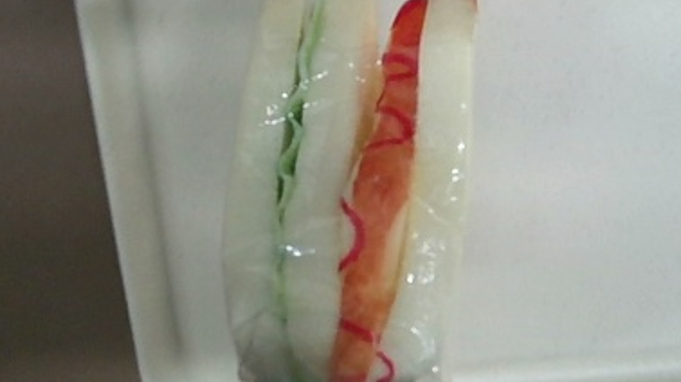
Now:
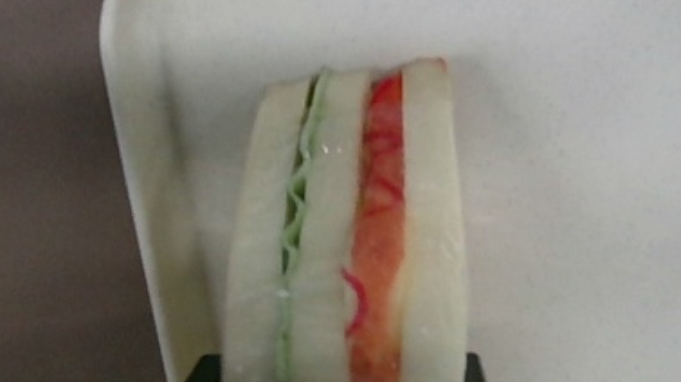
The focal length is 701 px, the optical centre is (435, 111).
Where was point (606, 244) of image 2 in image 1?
out of view
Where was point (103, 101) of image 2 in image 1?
out of view
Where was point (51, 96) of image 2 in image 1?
out of view
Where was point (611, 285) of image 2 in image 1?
[489, 31]
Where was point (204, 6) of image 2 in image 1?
out of view
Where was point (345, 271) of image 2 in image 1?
moved
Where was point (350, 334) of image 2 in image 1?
moved
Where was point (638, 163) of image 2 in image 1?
out of view
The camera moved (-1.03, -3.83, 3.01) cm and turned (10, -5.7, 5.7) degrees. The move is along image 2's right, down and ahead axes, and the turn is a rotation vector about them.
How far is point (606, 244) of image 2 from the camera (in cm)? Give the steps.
Same point in image 1: out of view, so can't triangulate
Estimated depth ≈ 19.5 cm
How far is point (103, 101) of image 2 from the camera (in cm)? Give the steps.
Same point in image 1: out of view, so can't triangulate
Estimated depth ≈ 18.6 cm
